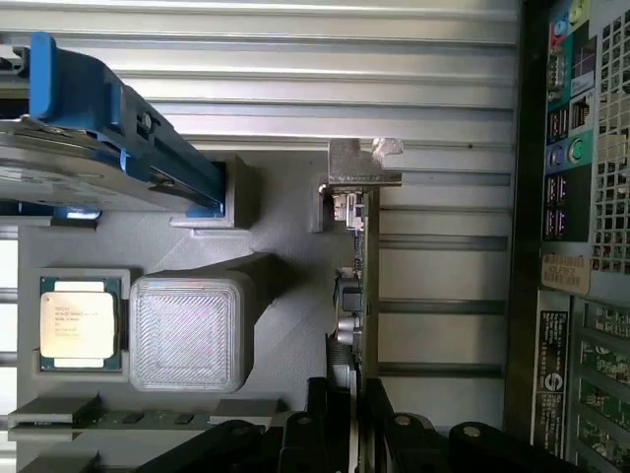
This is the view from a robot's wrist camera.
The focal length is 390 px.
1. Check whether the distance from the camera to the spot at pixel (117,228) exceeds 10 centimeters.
yes
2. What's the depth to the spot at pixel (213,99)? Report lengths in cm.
23.8 centimeters
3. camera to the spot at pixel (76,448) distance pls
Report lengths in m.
0.230 meters
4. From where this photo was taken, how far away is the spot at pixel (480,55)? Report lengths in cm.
23.6 centimeters
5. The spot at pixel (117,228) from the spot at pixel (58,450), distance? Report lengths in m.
0.138 meters
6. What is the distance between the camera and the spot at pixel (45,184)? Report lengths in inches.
5.4 inches
